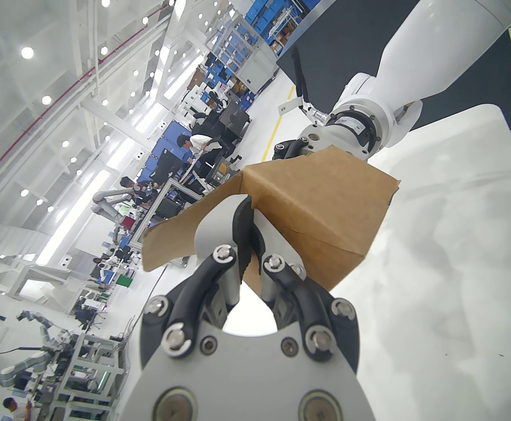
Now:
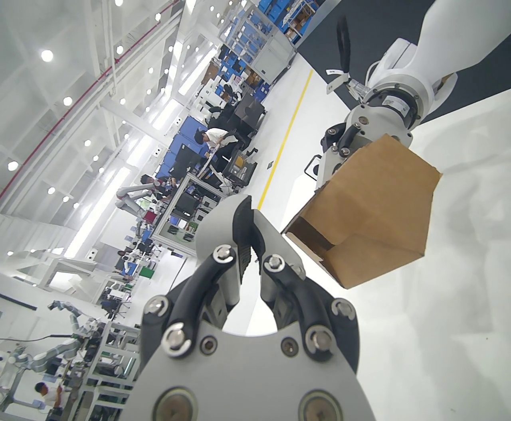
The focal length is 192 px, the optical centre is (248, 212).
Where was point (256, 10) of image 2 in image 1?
[243, 21]
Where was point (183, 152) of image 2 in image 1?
[165, 157]
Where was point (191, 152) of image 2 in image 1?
[173, 157]
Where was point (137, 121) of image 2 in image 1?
[120, 123]
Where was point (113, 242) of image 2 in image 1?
[89, 248]
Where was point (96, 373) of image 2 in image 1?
[68, 388]
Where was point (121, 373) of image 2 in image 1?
[94, 388]
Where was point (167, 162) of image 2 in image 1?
[149, 166]
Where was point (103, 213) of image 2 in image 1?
[79, 217]
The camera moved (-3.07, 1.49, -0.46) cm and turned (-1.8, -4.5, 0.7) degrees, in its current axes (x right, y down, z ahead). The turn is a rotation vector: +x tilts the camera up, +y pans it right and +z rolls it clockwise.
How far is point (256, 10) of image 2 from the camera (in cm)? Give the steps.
Same point in image 1: (243, 21)
Lens distortion: too large to triangulate
Depth by eye ≈ 427.3 cm
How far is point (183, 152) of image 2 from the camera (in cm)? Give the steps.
Same point in image 1: (165, 157)
Lens distortion: small
Without the rotation = (165, 157) rotated by (1.8, 4.5, -0.7) degrees = (181, 153)
Disparity in x = 181 - 183 = -2 px, too small to triangulate
Depth by eye ≈ 297.1 cm
